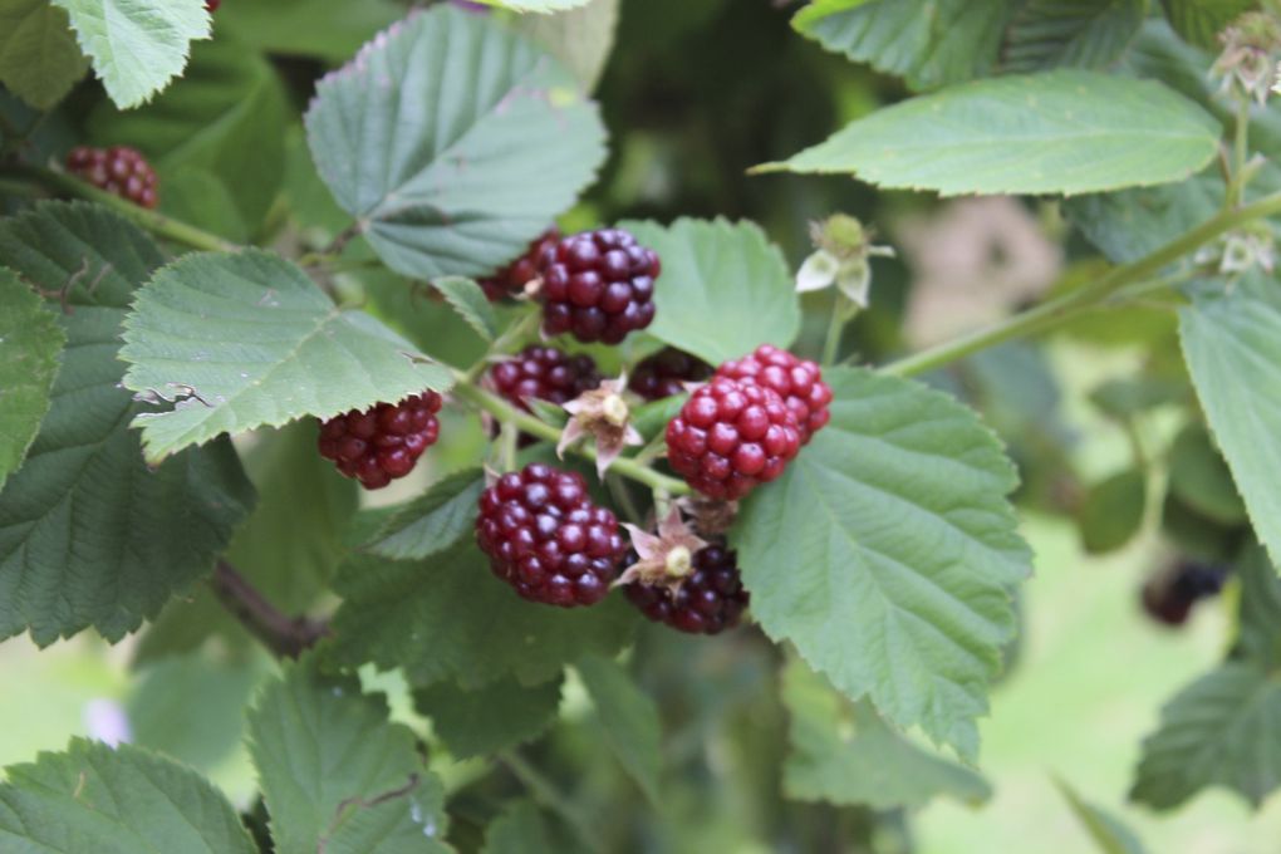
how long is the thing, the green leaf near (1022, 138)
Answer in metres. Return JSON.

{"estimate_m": 0.069}

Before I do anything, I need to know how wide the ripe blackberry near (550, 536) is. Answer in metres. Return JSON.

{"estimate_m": 0.021}

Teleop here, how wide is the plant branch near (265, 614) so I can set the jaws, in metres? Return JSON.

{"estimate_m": 0.006}

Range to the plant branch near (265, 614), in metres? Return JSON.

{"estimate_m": 0.330}

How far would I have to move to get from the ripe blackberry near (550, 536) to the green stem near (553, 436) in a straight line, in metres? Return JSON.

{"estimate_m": 0.017}

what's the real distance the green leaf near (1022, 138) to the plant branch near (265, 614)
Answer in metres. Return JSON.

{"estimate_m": 0.141}

